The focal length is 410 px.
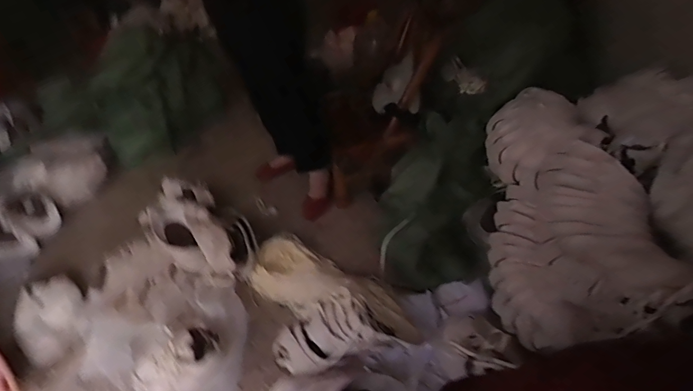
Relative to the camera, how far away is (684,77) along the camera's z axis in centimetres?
77.2

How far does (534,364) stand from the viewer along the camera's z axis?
793 millimetres

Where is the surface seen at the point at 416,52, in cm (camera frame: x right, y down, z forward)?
(23.1, -47.3, 133.5)

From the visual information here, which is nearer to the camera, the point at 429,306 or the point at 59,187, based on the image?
the point at 429,306

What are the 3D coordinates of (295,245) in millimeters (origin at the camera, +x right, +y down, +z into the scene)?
(-155, 151, 1246)

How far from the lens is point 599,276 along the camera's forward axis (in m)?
0.682

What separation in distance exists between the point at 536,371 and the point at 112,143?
1.652m

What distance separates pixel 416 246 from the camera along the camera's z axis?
1122mm

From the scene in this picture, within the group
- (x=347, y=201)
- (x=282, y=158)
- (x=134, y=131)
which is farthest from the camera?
(x=134, y=131)

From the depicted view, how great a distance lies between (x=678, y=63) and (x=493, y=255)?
0.506 m

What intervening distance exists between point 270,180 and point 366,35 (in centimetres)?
77.3

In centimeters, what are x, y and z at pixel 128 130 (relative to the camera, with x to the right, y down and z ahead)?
(-90.1, -26.9, 165.4)

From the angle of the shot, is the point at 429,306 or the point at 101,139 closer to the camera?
the point at 429,306

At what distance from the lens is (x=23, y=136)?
1757 millimetres

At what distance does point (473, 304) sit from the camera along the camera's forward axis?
1027mm

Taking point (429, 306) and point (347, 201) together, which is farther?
point (347, 201)

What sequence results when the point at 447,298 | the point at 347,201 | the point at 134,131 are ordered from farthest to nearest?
the point at 134,131, the point at 347,201, the point at 447,298

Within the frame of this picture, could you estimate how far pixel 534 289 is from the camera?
81.5 cm

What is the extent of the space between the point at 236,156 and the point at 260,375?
35.57 inches

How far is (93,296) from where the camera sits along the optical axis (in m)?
1.207

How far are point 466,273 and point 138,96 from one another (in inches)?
58.12

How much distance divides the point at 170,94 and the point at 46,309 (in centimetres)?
93.3

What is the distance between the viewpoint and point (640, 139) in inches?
30.48
